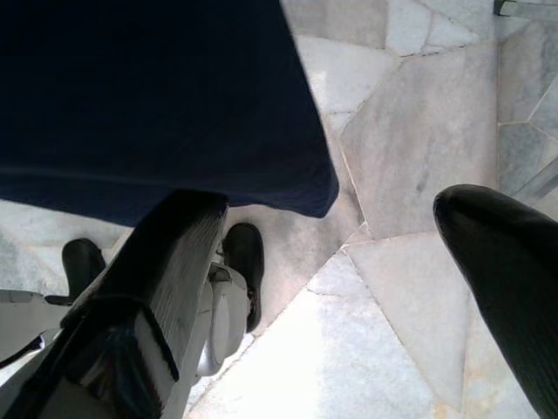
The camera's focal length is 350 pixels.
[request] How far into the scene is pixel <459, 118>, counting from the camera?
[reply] Approx. 62.1 centimetres
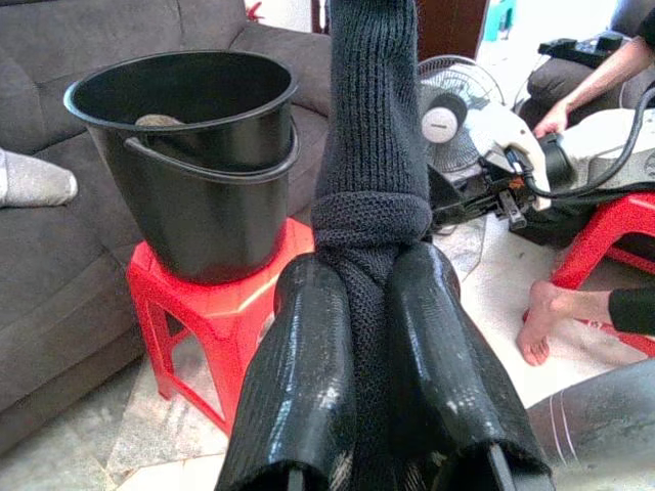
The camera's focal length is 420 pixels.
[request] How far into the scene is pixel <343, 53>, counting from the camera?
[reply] Approx. 8.6 centimetres
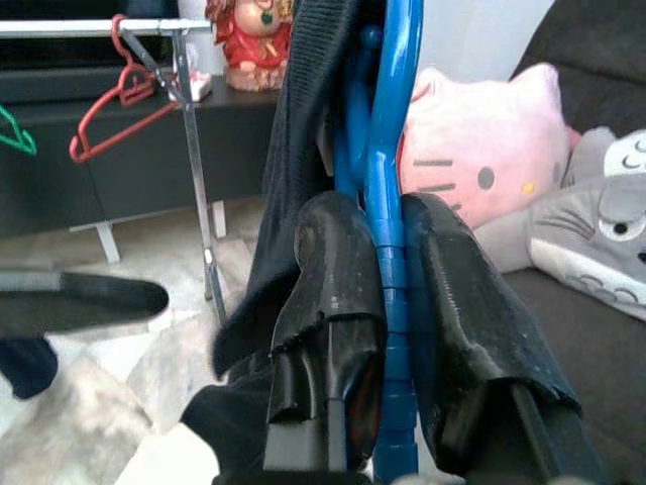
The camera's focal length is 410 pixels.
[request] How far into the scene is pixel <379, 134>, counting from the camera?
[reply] Approx. 8.9 centimetres
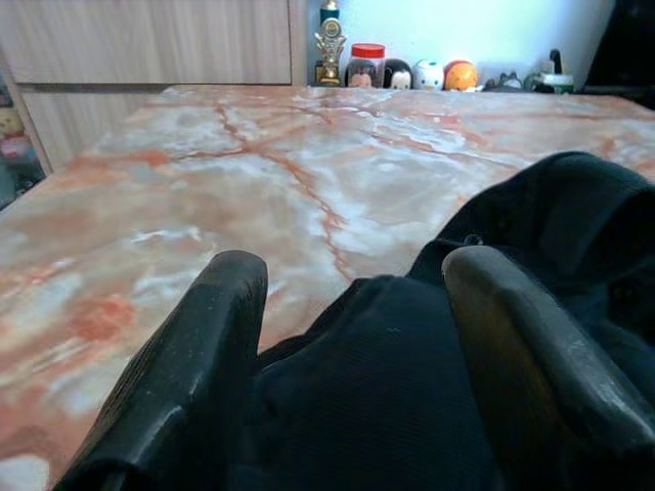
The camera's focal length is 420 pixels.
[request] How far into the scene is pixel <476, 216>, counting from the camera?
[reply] Approx. 23.5 centimetres
